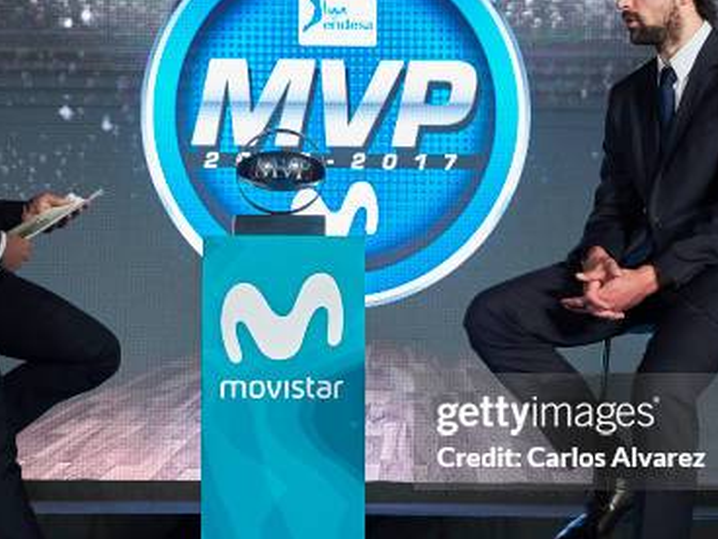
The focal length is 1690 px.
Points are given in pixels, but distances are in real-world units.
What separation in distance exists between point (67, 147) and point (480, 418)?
1791mm

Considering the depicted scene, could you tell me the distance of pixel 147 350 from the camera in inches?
224

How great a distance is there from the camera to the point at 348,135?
18.8ft

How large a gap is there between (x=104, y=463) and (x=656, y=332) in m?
2.36

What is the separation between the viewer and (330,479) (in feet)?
13.3

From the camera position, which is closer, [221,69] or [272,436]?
[272,436]

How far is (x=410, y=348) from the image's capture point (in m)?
5.70

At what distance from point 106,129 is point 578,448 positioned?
231 cm

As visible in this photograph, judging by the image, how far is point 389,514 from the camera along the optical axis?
14.7 feet

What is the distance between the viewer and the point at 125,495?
18.3 ft

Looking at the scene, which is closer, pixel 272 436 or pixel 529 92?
pixel 272 436

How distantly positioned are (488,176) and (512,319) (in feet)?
5.71

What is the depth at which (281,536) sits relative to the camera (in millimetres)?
4028

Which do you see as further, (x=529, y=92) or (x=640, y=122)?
(x=529, y=92)

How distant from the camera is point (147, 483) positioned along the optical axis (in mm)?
5617

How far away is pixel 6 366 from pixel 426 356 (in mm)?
1413

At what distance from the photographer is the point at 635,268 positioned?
3993mm

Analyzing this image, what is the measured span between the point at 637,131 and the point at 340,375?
0.94 metres

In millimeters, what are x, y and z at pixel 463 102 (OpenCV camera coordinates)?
(355, -567, 5787)

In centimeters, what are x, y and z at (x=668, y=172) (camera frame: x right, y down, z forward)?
(73, -23, 403)

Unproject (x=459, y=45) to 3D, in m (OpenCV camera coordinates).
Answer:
(0.34, -0.76, 5.78)
